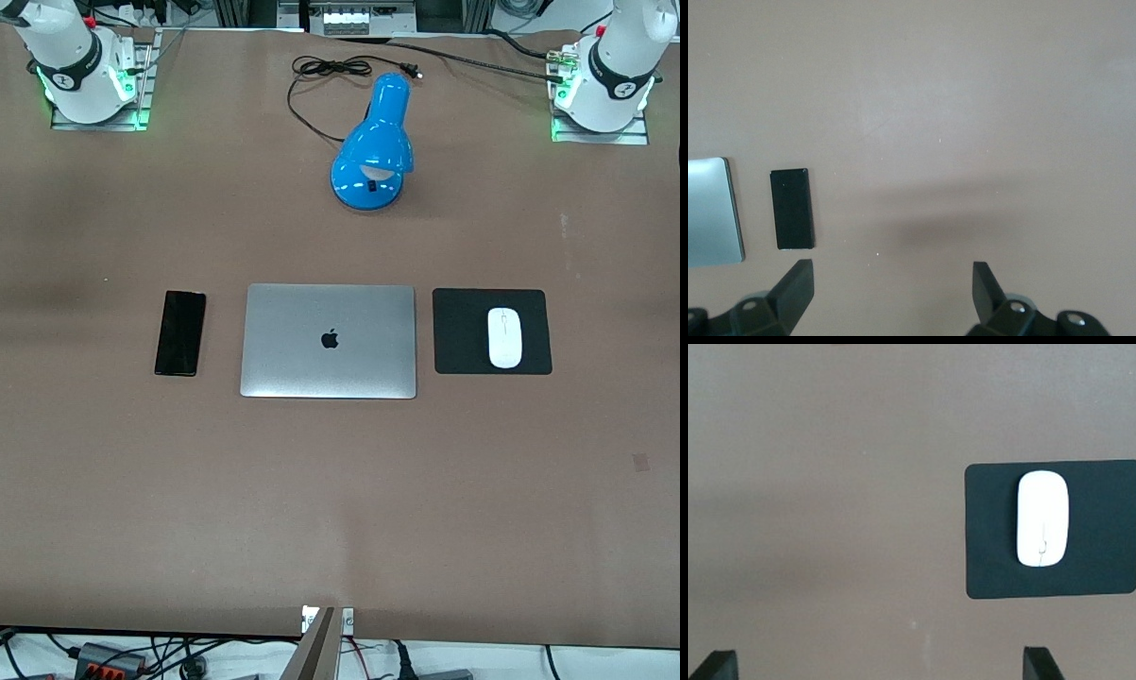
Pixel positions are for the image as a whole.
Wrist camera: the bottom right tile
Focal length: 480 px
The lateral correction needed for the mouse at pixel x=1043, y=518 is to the right.
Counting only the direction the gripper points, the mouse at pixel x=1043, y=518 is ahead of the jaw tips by 394 mm.
